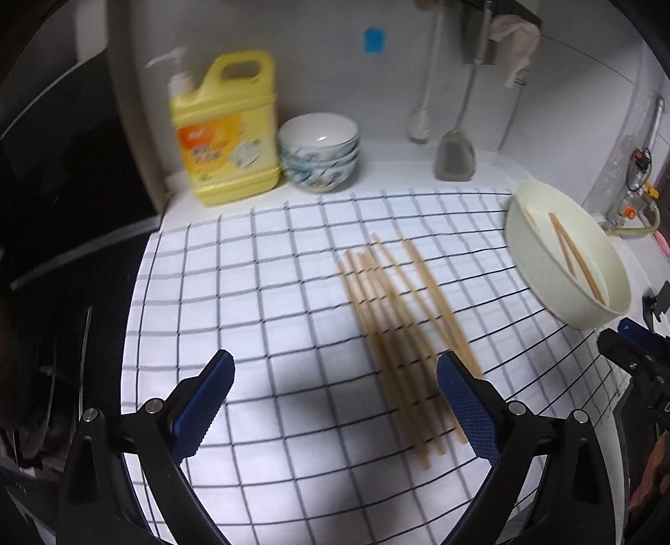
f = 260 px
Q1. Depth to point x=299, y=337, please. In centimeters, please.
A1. Around 24.5 centimeters

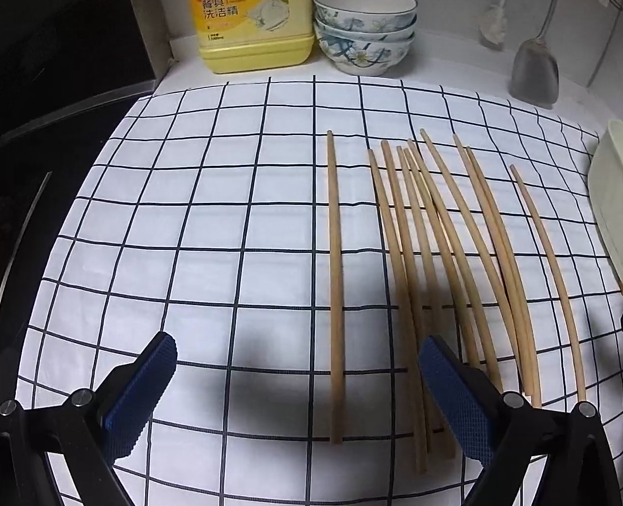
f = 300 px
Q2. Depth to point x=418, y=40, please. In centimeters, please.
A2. Around 33.7 centimeters

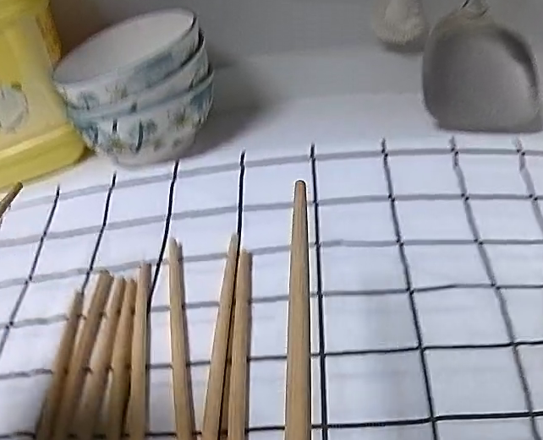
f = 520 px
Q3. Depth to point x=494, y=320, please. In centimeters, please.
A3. Around 24.3 centimeters

